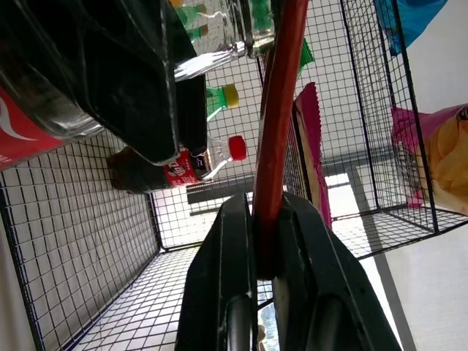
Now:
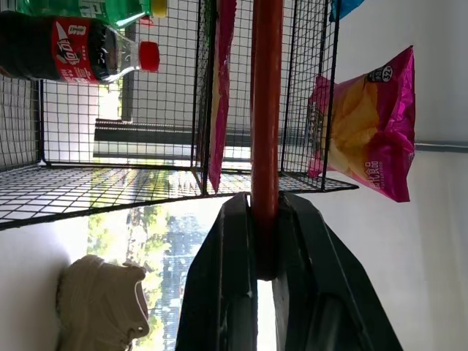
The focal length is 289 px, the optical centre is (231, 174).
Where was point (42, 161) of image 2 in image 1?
[161, 249]
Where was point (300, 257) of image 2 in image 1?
on the gripper
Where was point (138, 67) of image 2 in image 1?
[230, 159]
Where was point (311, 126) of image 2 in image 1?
[402, 165]
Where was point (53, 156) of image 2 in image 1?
[168, 242]
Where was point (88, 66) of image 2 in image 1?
[192, 173]
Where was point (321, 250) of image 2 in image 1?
on the gripper
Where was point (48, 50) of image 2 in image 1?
[162, 170]
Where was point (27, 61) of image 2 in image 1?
[147, 183]
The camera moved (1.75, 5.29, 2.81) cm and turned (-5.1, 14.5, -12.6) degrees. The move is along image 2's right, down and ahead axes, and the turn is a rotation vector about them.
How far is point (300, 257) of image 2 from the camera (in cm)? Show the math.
Match in image 1: it moves with the camera, so can't triangulate
Estimated depth ≈ 6.6 cm
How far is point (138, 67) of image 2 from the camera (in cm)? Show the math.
Match in image 1: (230, 159)
Lens distortion: small
With the camera's turn undone = (230, 159) rotated by (5.1, -14.5, 12.6) degrees = (162, 124)
Disparity in y = 124 - 67 = 57 px
Pixels from centre = 124 - 174 = -50 px
Depth = (focal length * move down - pixels from centre * move ahead) / disparity = (289 * 5.29 - (-50) * 2.81) / 57 = (1528.81 - (-140.5)) / 57 = 1669.31 / 57 = 29.3 cm
